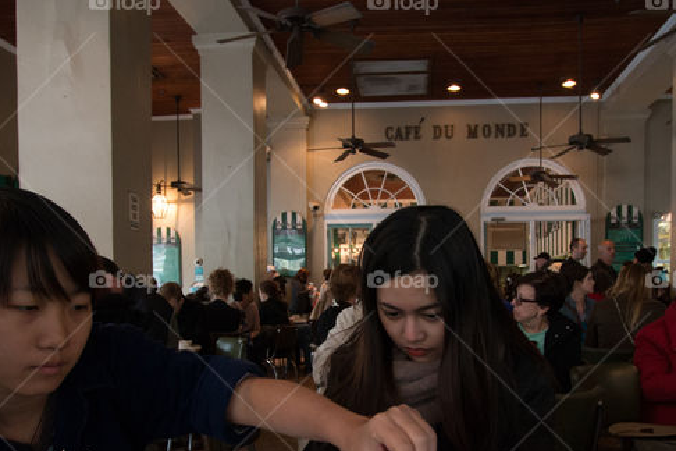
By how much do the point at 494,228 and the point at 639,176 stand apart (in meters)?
2.91

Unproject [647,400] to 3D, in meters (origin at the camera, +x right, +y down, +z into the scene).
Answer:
(1.58, 0.89, 3.04)

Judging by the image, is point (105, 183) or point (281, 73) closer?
point (105, 183)

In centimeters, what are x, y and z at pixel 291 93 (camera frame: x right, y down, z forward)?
(-77, -220, 1135)

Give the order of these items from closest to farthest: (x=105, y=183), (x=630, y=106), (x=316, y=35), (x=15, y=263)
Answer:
1. (x=15, y=263)
2. (x=105, y=183)
3. (x=316, y=35)
4. (x=630, y=106)

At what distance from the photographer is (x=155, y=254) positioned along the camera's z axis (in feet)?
45.1

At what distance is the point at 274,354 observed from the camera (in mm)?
7081

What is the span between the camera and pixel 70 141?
4.36m

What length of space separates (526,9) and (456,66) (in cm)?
241

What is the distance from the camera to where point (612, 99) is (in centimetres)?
1164

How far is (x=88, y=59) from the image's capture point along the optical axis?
14.4ft

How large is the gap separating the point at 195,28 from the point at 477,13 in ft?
11.6

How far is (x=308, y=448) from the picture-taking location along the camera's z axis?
1.71 metres

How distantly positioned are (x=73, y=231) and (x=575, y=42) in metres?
9.45

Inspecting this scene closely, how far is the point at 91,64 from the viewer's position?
437 centimetres

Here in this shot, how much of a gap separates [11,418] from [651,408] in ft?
9.62

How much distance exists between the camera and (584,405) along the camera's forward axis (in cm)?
250

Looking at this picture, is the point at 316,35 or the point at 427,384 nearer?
the point at 427,384

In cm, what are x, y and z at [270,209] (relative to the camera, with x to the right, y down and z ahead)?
(-133, -26, 1294)

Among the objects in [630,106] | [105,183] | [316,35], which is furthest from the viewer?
[630,106]

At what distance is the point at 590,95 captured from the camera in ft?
38.9

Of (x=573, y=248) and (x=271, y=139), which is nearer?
(x=573, y=248)

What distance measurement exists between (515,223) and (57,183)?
396 inches
